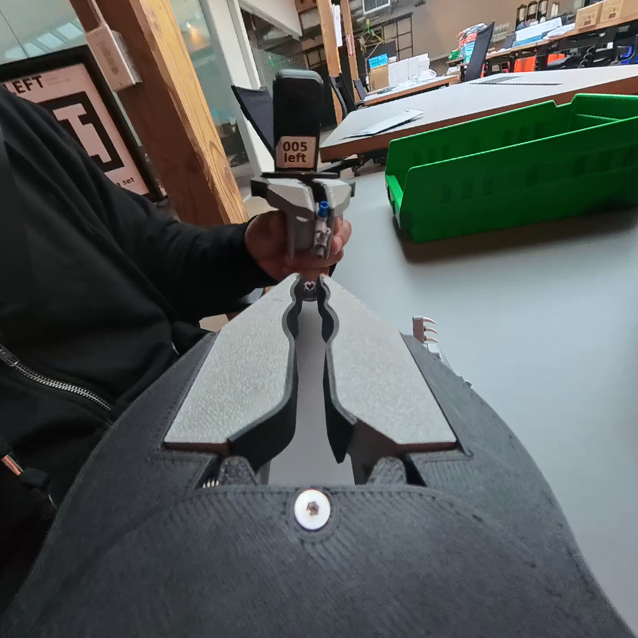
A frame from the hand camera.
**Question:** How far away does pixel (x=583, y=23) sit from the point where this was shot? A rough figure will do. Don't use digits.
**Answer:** Two hundred twenty-eight centimetres

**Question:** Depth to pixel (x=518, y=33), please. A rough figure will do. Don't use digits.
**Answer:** Three hundred fifty-nine centimetres

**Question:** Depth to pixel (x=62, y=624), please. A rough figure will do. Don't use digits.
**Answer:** Four centimetres

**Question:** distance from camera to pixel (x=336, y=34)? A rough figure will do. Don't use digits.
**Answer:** Three hundred eighty-three centimetres

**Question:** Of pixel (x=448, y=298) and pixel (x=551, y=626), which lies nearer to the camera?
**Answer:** Pixel (x=551, y=626)

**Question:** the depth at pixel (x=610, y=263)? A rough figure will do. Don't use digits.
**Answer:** Twenty-nine centimetres

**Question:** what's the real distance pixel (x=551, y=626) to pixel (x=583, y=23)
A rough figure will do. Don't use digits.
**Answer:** Three hundred eighty-five centimetres

